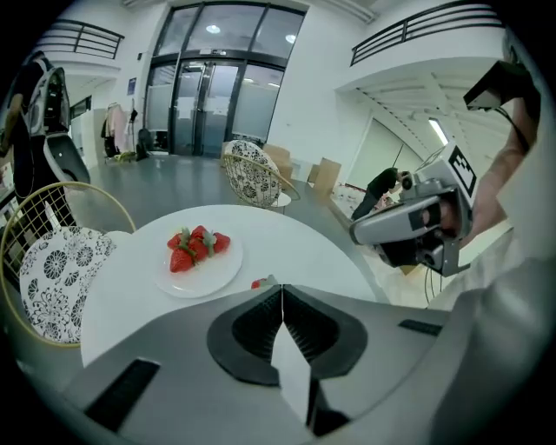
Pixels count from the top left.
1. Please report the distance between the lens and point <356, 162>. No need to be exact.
3.3m
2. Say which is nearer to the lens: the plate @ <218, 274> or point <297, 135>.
the plate @ <218, 274>
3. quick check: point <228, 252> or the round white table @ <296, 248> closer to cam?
point <228, 252>
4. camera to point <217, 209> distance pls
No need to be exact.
0.3m
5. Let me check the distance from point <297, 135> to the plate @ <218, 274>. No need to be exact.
3.3m
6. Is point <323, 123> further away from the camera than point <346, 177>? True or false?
false
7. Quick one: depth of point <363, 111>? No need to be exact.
2.4m
